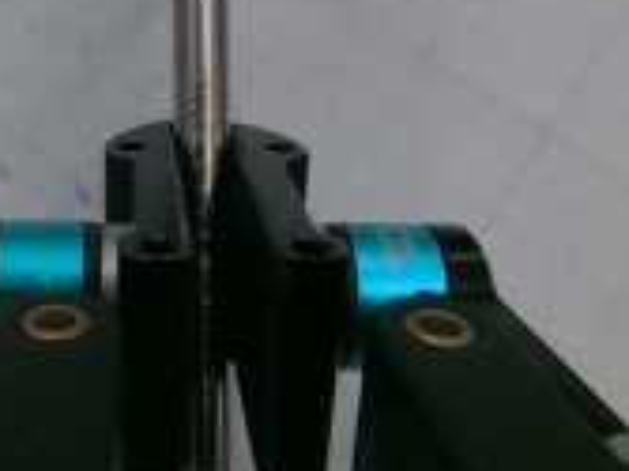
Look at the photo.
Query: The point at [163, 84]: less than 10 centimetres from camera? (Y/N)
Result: N
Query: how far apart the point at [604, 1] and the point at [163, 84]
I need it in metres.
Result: Approximately 0.087 metres
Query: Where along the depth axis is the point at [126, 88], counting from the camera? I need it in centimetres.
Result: Approximately 14.1 centimetres
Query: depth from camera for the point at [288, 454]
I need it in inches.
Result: Approximately 3.4 inches
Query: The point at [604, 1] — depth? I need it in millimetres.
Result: Approximately 169 millimetres
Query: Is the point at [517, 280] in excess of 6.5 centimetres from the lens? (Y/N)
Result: Y
